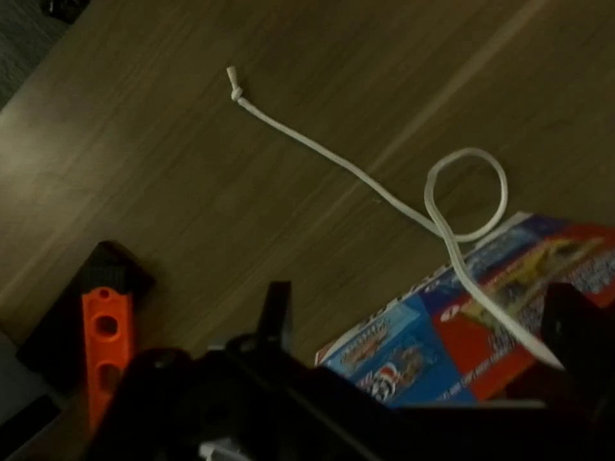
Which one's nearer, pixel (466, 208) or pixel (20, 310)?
Pixel (466, 208)

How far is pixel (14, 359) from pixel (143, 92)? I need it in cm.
30.0 cm

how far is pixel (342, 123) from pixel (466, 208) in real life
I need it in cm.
14.0 cm

